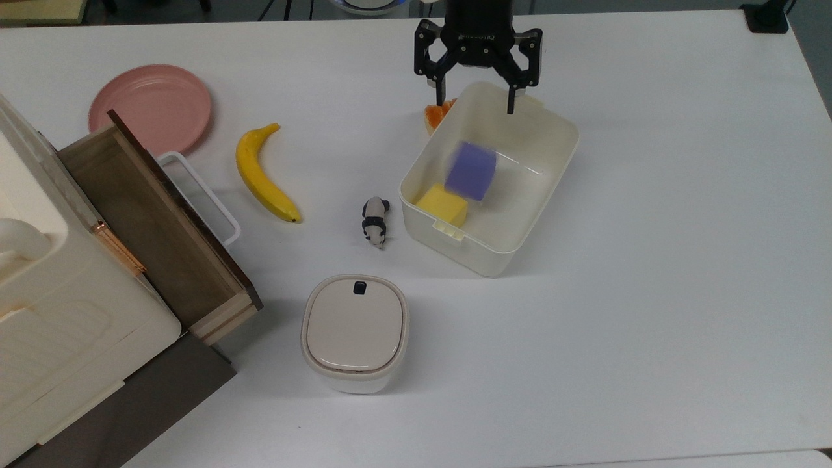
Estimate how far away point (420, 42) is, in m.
0.663
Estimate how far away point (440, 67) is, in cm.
68.2
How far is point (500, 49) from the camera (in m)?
0.645
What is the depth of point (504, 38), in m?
0.634
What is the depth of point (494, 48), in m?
0.645
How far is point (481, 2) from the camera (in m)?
0.584
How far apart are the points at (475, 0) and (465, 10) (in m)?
0.016
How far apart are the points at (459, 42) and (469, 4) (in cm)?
6.6
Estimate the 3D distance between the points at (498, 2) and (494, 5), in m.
0.004
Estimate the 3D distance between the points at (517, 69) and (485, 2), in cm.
11.5
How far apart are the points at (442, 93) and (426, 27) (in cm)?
8.8
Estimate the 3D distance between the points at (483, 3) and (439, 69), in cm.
11.5
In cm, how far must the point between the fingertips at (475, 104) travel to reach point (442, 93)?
4.4
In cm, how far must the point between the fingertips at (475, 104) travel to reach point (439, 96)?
4.7
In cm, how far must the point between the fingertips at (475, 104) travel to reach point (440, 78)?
5.8
